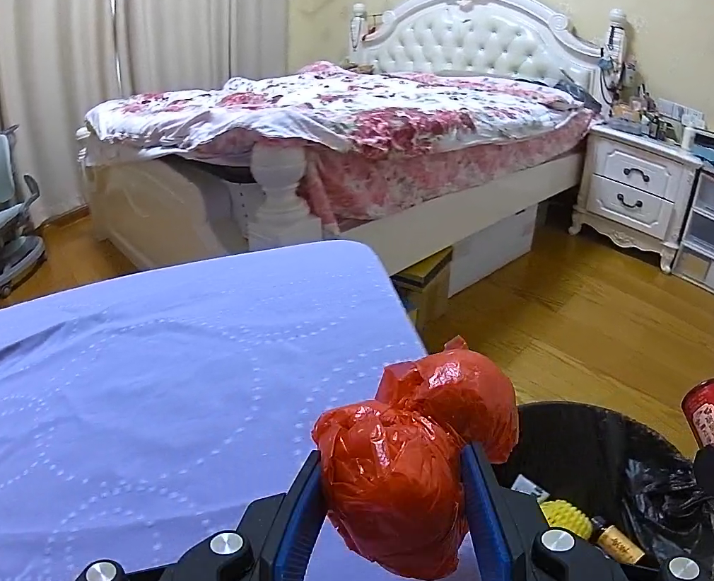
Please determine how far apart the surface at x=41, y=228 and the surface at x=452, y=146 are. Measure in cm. 262.8 centimeters
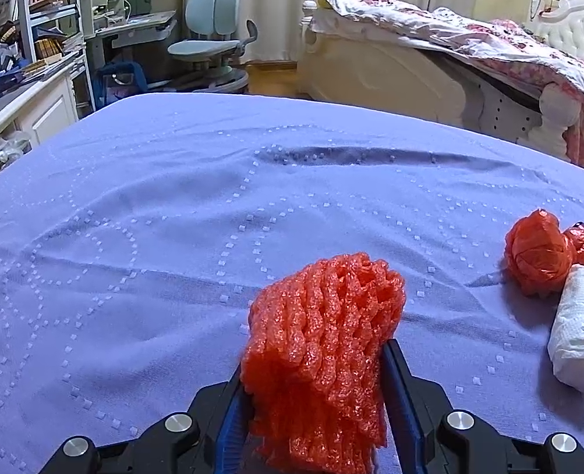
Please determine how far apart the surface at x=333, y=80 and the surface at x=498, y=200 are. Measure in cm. 169.6 centimeters
